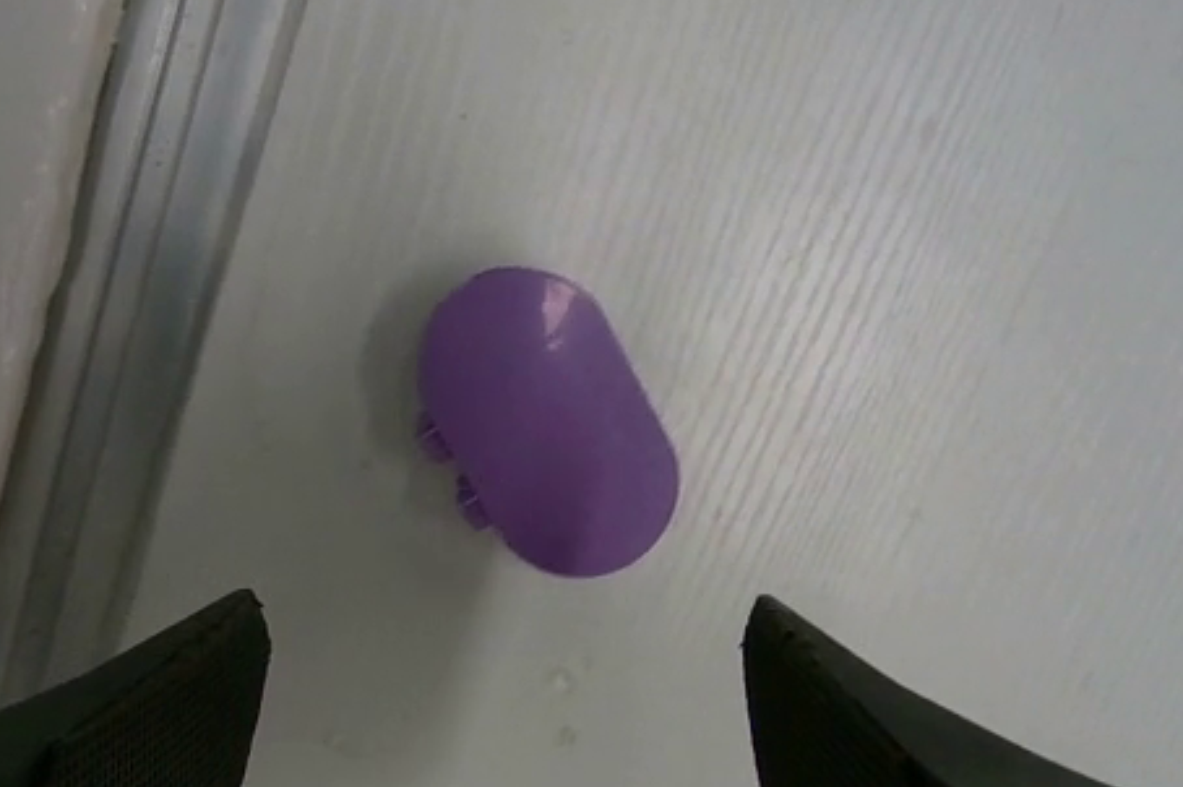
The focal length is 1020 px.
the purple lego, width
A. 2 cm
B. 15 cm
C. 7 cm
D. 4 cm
D
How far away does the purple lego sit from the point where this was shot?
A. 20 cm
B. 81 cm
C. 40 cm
A
